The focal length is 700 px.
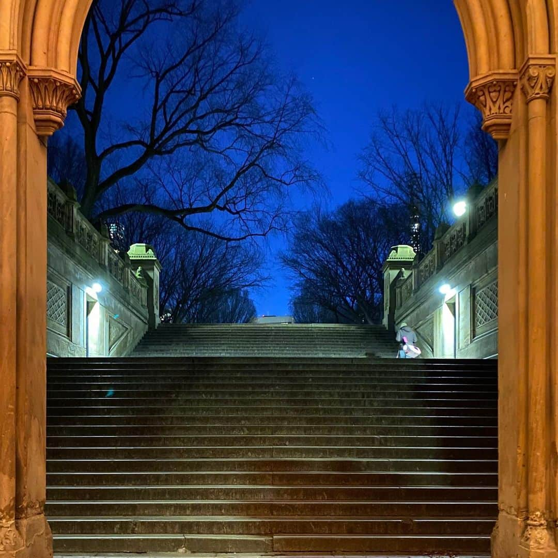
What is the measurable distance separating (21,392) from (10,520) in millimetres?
894

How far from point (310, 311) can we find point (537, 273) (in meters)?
50.8

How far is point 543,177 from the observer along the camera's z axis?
5285 millimetres

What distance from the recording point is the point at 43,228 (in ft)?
18.8

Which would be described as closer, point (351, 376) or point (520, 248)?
point (520, 248)

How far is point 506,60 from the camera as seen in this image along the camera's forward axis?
556cm

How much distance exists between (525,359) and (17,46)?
450cm

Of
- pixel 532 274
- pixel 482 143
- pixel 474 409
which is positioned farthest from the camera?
pixel 482 143

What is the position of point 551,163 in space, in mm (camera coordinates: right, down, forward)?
(2049, -872, 5277)

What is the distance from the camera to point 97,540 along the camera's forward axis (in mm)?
7363

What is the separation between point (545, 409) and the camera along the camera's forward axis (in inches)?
203

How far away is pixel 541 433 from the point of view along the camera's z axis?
5.14m

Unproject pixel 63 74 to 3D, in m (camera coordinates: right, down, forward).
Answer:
(-1.69, -1.61, 5.51)

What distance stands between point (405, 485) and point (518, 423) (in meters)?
3.60

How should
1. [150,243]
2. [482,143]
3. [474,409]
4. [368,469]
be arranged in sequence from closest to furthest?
[368,469]
[474,409]
[482,143]
[150,243]

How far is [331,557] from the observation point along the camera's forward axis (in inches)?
280

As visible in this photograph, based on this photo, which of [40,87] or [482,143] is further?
[482,143]

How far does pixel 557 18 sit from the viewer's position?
5289 mm

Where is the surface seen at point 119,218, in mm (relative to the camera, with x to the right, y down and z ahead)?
(-8757, -3307, 38562)

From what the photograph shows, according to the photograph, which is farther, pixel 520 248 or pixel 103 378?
pixel 103 378

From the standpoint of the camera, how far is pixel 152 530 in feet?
24.9

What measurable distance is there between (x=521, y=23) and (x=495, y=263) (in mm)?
9089

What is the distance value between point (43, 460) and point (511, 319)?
382 centimetres
